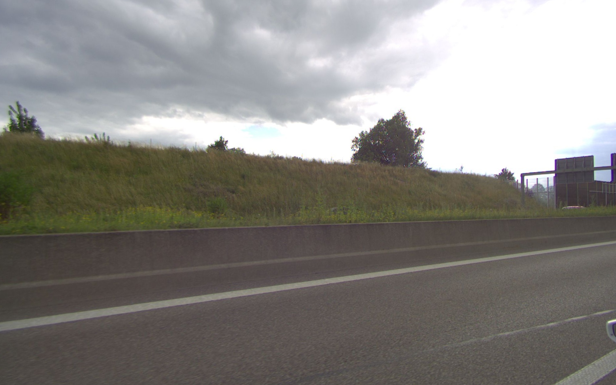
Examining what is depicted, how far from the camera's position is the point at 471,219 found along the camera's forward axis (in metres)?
9.30

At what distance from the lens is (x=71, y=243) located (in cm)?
457

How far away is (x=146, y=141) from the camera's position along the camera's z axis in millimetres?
40456

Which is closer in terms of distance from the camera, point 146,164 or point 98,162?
point 98,162

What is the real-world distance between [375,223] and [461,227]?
10.6 feet

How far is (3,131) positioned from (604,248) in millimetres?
47698

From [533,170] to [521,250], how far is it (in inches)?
2477

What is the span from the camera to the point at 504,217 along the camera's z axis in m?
10.2

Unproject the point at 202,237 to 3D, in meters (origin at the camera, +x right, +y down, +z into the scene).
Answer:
(-1.77, 0.72, 5.43)

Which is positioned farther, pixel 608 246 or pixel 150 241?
pixel 608 246

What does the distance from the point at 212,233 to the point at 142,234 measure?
1.07 meters

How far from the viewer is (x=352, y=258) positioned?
6.88 meters

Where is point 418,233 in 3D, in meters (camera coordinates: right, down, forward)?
(2.78, 1.01, 8.12)

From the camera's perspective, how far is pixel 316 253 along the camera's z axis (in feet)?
21.4

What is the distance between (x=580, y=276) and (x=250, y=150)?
4400 cm

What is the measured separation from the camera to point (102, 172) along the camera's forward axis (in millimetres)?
33193

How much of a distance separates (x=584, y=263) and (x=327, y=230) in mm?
6131

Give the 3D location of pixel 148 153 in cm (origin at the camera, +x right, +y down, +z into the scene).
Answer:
(-1898, -440, 3852)

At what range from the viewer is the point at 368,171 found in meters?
53.4

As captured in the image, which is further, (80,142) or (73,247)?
(80,142)

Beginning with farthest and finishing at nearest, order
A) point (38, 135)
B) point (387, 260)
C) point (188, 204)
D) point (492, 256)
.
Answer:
point (38, 135)
point (188, 204)
point (492, 256)
point (387, 260)

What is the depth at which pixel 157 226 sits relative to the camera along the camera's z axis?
548 centimetres

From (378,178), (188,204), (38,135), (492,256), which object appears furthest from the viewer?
(378,178)
